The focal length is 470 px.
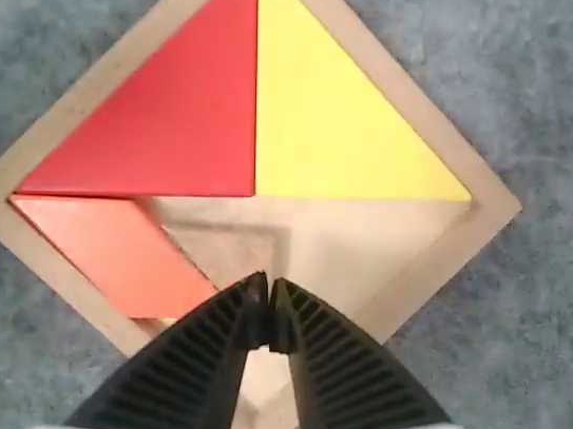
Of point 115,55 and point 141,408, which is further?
point 115,55

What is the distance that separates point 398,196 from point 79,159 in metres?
0.094

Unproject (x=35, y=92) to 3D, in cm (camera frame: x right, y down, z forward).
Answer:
(-7.5, -3.7, 14.6)

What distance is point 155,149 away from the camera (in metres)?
0.138

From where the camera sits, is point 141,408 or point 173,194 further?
point 173,194

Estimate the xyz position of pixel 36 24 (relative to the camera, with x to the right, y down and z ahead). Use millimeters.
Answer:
(-74, -56, 144)

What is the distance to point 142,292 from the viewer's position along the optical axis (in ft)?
0.470

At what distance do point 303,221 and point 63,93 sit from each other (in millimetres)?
82

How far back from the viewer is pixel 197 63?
137mm

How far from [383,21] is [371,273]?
0.264ft

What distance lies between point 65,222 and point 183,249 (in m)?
0.033

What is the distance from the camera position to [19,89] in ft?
0.477

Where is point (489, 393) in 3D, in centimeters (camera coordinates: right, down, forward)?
(7.0, 6.2, 16.4)

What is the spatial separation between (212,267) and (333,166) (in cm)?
4.9

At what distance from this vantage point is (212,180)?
0.459 feet

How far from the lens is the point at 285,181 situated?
142 millimetres

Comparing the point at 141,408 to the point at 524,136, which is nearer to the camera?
the point at 141,408

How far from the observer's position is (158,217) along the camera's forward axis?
0.145 m

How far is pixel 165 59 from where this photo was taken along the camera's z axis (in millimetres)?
136

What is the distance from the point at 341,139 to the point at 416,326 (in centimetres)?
6.9

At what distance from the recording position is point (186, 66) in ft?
0.448
